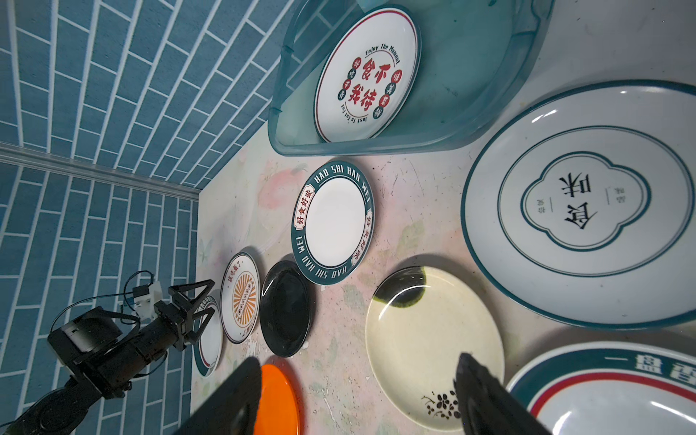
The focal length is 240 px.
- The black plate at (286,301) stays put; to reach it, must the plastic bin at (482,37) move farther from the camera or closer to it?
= farther
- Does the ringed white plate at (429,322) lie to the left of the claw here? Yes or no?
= no
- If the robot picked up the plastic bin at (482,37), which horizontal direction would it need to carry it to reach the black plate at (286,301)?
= left
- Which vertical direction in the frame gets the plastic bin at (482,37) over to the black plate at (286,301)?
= down
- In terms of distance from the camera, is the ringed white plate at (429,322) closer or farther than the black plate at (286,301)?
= closer
